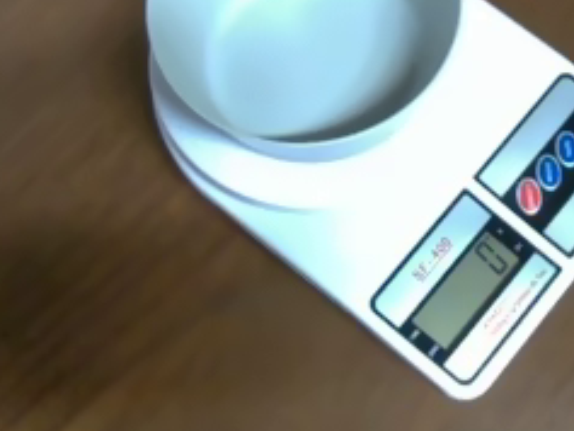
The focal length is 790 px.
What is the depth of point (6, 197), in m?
0.368
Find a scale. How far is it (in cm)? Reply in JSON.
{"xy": [446, 228], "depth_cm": 34.3}
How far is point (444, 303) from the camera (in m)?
0.338
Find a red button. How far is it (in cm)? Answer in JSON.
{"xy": [531, 197], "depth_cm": 34.9}
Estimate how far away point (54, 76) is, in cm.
38.2
